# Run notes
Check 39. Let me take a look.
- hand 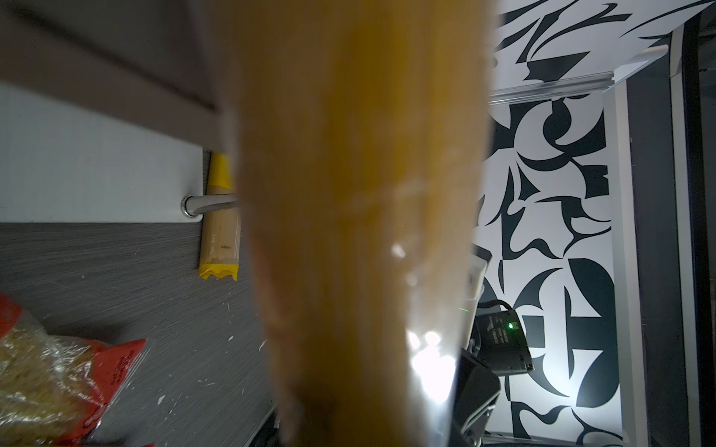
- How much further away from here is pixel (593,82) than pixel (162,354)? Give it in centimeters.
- 36.1 centimeters.
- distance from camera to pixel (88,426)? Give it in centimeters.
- 25.4 centimeters.
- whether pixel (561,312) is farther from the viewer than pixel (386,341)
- Yes.
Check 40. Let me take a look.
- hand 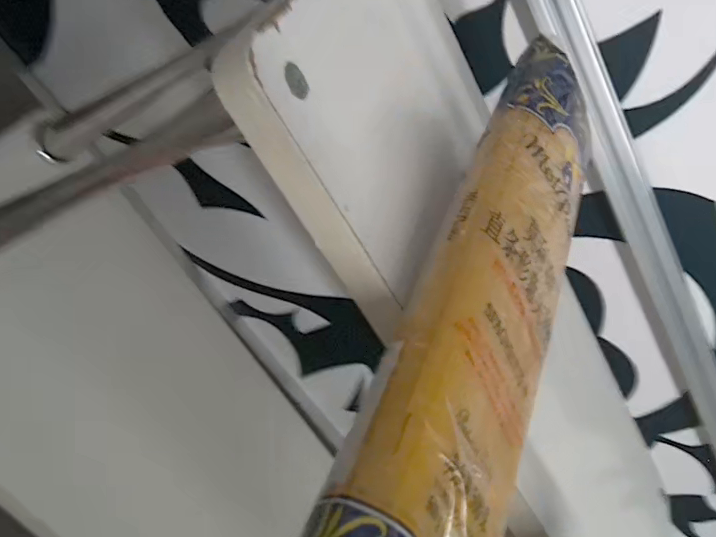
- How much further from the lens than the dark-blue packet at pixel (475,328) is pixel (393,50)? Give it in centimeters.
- 6.9 centimeters.
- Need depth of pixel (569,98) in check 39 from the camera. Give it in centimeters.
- 75.6 centimeters.
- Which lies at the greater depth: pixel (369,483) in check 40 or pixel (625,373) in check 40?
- Pixel (625,373) in check 40.
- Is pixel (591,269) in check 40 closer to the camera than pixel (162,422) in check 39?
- No.
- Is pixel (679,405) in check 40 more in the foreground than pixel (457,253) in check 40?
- No.
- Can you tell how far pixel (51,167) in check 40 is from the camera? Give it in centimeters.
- 48.6 centimeters.
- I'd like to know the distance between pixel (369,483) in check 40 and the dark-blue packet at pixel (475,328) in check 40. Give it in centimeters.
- 6.7 centimeters.
